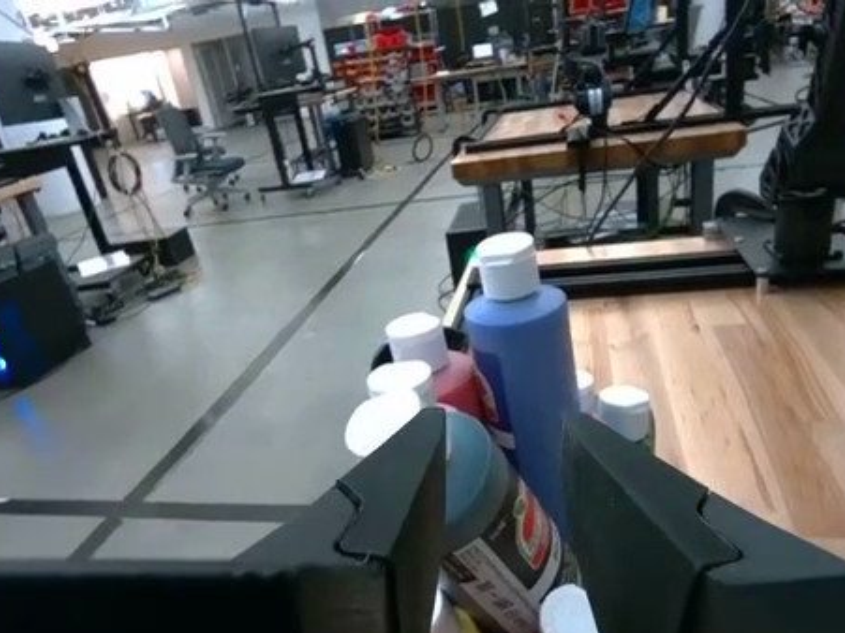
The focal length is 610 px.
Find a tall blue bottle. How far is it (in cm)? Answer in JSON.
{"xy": [516, 319], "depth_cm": 27.5}
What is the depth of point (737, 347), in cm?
56.2
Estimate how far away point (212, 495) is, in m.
1.92
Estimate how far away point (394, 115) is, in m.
6.37
